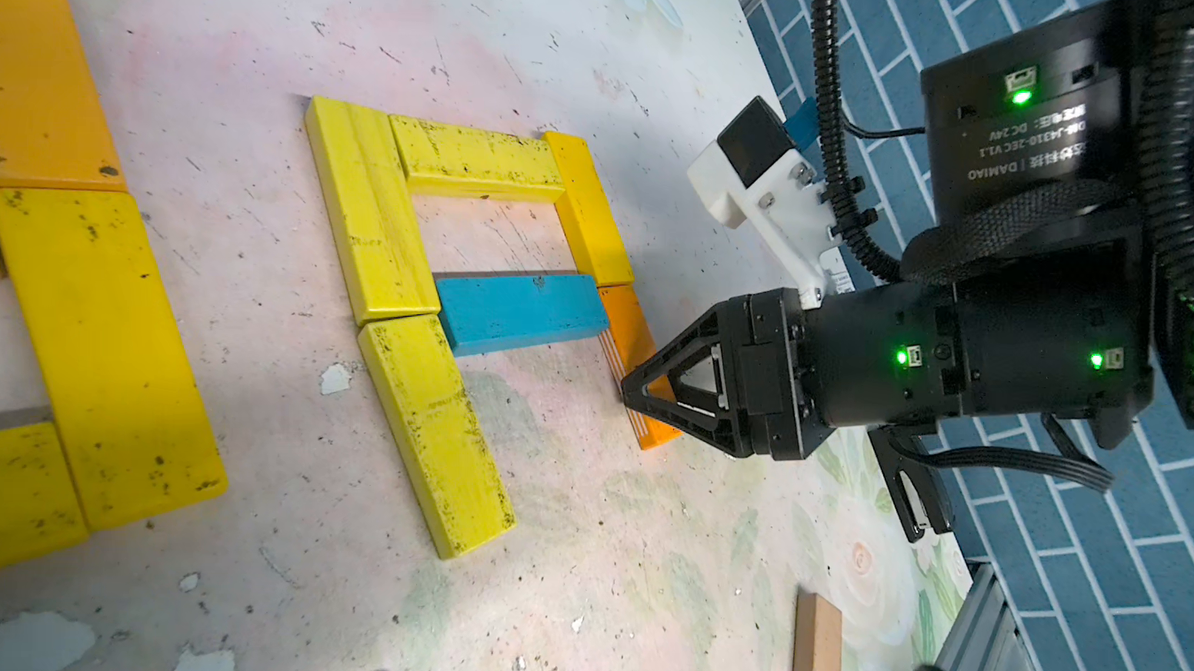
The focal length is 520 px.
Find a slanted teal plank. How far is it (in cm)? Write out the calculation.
Location: (501, 313)
Opposite edges: (519, 276), (527, 346)
Apparent size = sqrt((527 - 519)^2 + (346 - 276)^2) = 70 px
Actual size ≈ 3.2 cm
Distance = focal length * actual size / apparent size = 520 * 3.2 / 70 = 23.8 cm
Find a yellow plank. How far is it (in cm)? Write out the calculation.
Location: (76, 248)
Opposite edges: (59, 190), (160, 512)
Apparent size = sqrt((160 - 59)^2 + (512 - 190)^2) = 337 px
Actual size ≈ 9.2 cm
Distance = focal length * actual size / apparent size = 520 * 9.2 / 337 = 14.2 cm
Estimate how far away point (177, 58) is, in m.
0.192
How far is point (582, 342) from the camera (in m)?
0.284
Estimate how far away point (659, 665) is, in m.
0.252
